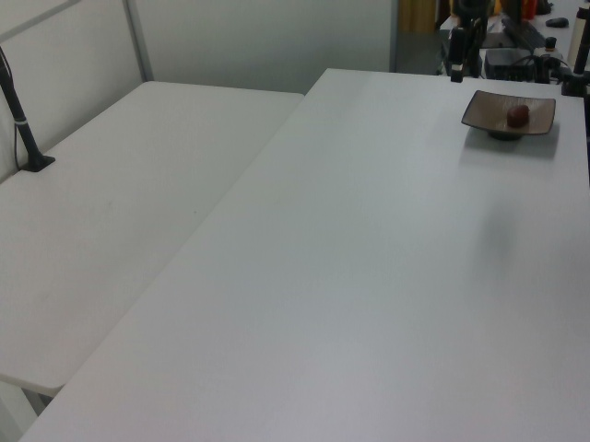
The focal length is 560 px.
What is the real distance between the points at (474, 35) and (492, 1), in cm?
6.4
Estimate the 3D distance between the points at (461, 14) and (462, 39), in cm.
5.0
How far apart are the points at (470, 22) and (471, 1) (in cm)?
3.7
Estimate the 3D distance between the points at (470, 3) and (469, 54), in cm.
14.4
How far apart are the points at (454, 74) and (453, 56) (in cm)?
4.0
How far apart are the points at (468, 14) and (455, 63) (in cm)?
8.6
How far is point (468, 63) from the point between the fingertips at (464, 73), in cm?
4.4
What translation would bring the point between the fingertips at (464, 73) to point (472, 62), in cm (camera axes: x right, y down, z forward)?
2.4, -2.8, 2.4
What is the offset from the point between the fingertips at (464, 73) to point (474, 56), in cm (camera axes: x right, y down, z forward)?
2.5, -3.7, 1.6
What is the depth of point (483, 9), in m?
0.998
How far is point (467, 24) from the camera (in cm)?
101.5
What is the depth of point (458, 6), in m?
1.013
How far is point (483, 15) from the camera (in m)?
1.004
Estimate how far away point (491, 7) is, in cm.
100.6
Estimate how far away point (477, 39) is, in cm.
108.5
